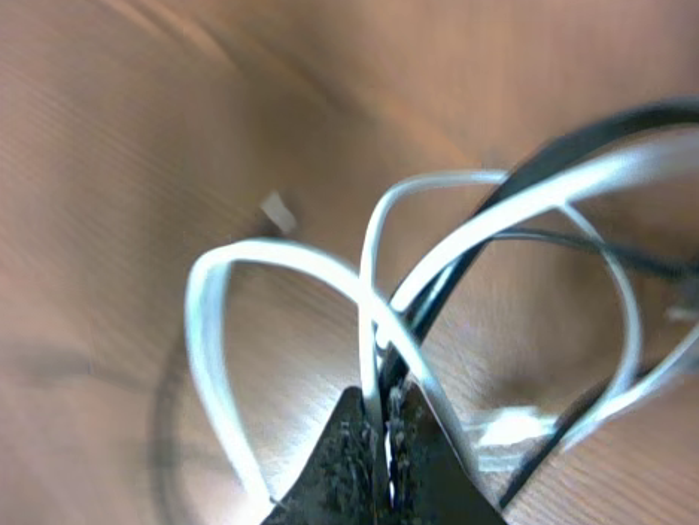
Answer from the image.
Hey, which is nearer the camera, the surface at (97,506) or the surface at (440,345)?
The surface at (440,345)
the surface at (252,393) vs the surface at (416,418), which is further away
The surface at (252,393)
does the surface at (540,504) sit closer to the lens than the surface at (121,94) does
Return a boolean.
True
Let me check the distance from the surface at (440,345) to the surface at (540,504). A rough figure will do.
Approximately 8 centimetres
